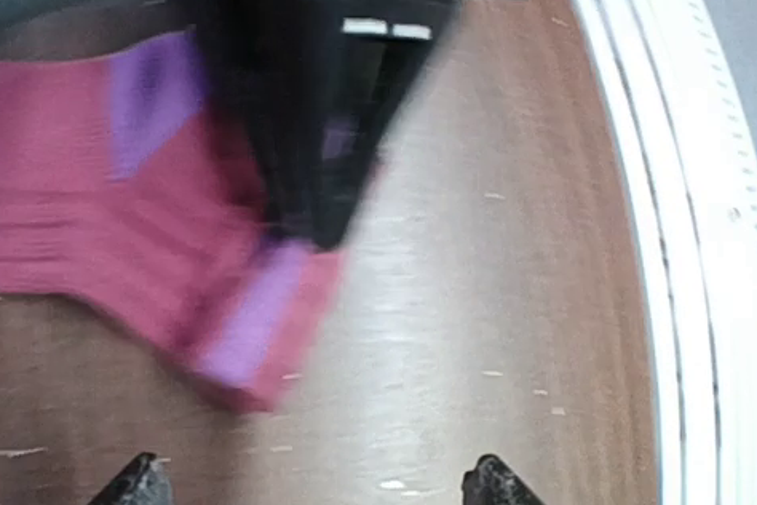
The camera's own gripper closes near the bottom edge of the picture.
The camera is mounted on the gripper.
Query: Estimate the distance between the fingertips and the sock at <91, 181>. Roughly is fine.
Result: approximately 11 centimetres
